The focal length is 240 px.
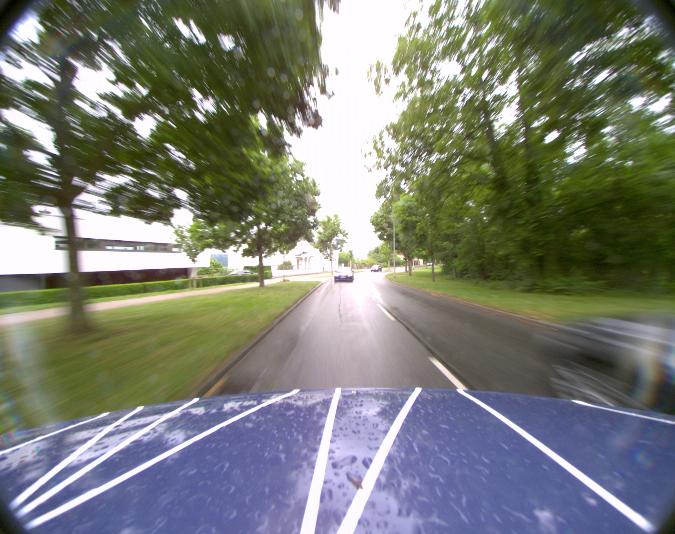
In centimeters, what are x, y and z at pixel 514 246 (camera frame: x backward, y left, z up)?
(-983, -730, 96)

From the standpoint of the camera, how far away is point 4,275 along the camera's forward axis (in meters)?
16.6

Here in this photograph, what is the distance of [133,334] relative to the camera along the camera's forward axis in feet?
16.0

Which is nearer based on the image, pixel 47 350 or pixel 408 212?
pixel 47 350

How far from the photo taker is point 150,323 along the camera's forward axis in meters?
5.90

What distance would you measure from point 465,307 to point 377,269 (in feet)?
143

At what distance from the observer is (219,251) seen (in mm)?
15258

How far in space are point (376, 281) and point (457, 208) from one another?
35.3 feet

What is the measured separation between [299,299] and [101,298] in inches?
662

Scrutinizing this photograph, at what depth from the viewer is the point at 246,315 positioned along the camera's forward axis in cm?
702

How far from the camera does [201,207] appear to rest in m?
5.98

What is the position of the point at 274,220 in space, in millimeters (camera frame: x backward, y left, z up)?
(-12475, 3366, 2579)

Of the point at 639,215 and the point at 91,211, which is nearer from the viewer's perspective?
the point at 91,211

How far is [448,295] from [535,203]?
5615mm

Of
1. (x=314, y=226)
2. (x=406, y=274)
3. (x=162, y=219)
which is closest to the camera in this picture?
(x=162, y=219)

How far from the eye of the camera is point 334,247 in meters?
36.3

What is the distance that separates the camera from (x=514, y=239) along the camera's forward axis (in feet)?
32.4

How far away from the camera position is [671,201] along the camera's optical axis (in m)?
8.01

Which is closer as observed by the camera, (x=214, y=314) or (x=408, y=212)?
(x=214, y=314)

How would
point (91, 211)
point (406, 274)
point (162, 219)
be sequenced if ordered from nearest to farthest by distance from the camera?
point (91, 211), point (162, 219), point (406, 274)

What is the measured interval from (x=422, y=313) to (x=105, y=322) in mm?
9507

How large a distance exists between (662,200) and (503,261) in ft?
27.3

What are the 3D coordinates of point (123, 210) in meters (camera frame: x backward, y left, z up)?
(-6.26, 5.70, 1.55)
